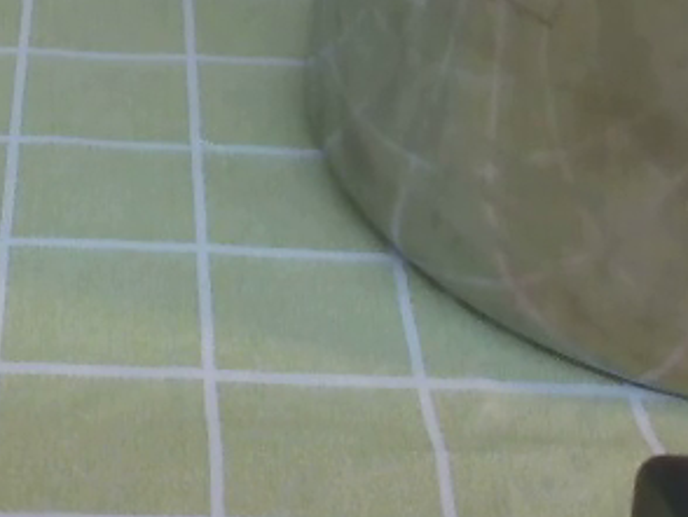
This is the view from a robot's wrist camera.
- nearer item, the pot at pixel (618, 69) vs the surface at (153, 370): pot at pixel (618, 69)
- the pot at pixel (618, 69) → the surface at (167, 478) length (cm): 13.3
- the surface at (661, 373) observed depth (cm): 35.6
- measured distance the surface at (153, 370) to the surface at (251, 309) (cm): 3.4
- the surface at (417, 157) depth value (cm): 35.6
